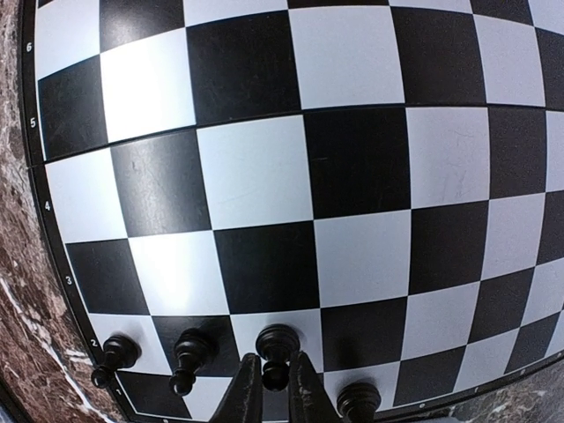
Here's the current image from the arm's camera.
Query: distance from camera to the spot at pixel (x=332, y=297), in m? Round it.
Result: 0.10
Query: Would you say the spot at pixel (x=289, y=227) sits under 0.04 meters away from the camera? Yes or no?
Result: No.
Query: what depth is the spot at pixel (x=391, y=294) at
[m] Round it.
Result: 0.10
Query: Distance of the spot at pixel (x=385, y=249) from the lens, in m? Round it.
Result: 0.09
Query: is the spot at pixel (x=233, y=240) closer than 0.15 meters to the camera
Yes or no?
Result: Yes.
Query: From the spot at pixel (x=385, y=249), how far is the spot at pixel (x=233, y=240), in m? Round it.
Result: 0.05
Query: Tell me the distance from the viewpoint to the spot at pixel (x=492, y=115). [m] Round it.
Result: 0.08
